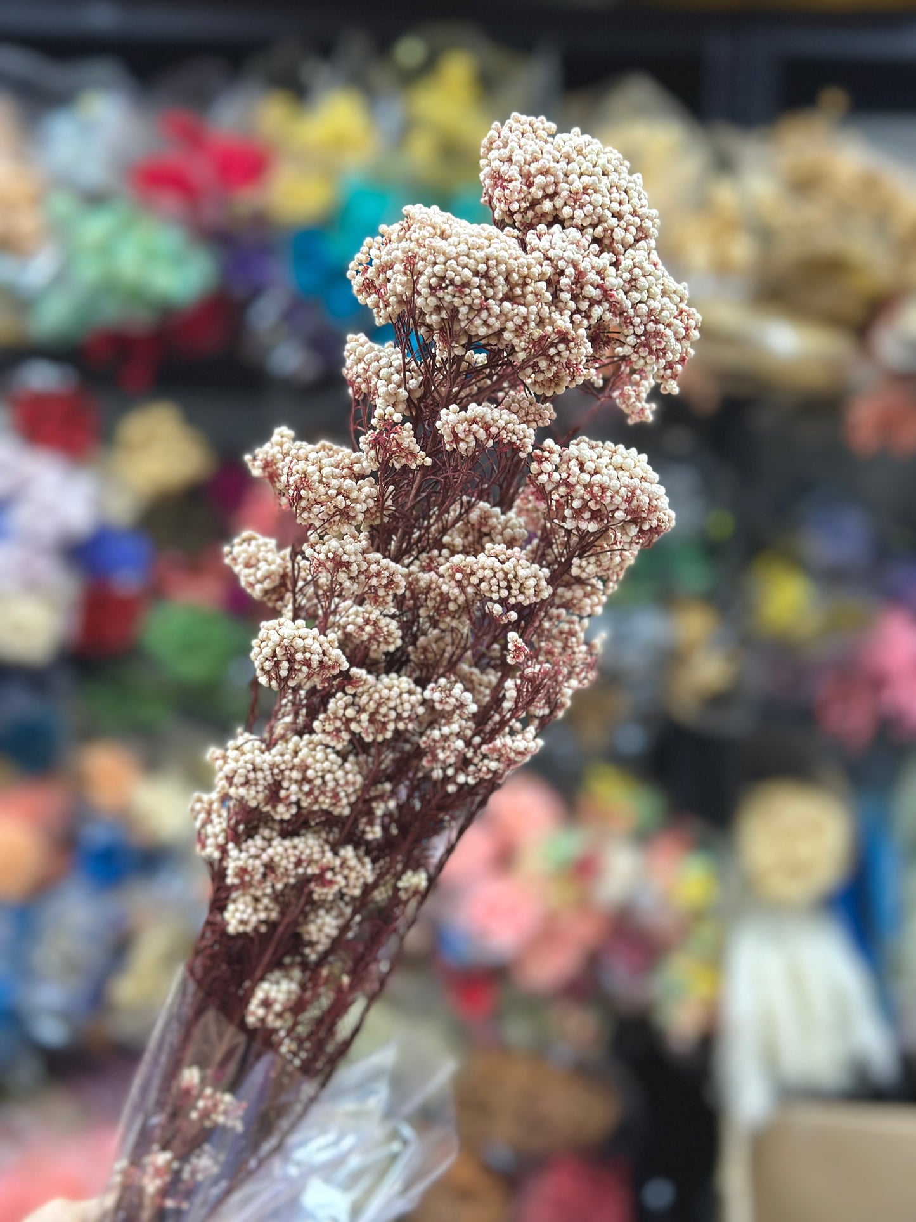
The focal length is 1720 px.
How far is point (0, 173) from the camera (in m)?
2.096
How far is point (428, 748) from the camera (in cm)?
118.8
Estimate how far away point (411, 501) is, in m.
1.172
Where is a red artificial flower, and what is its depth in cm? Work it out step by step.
Pixel: (56, 418)
Edges: (9, 401), (98, 433)
Apparent span = √((98 − 9)² + (433 − 401)²) = 95 px
True span ≈ 12.0 cm
Depth = focal length × true span ÷ apparent span = 1720 × 12.0 ÷ 95 = 217.3 cm
